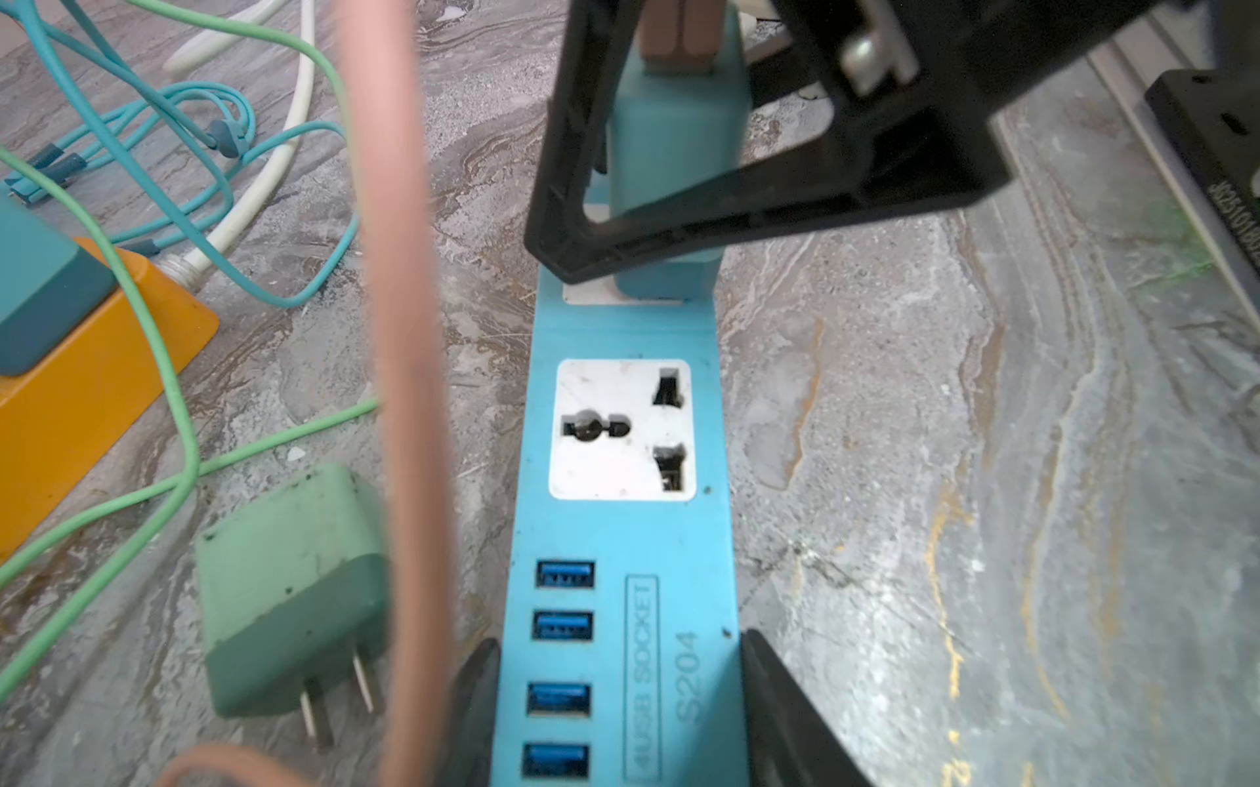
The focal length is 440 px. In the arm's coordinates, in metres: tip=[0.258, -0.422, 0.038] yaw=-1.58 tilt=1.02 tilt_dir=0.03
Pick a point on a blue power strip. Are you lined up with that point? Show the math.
Blue power strip: at (674, 545)
Where the gripper would land if lowered straight down: (619, 651)
Offset right in the picture ≈ 0.012 m
Offset up in the picture ≈ 0.017 m
Picture right, in the arm's axes = (cos(yaw), sin(yaw)) = (cos(-1.58), sin(-1.58)) = (-0.009, -1.000)
Picture up, in the arm's axes = (-sin(yaw), cos(yaw)) = (1.000, -0.009)
Move = offset right × picture right + offset up × picture up = 0.012 × (-0.009, -1.000) + 0.017 × (1.000, -0.009) = (0.017, -0.012) m
Goal = tip + move = (0.258, -0.422) + (0.017, -0.012) = (0.275, -0.434) m
Length of the move = √(0.017² + (-0.012)²) = 0.021 m
Lined up (within 0.02 m)? 0.021 ≥ 0.02, so no
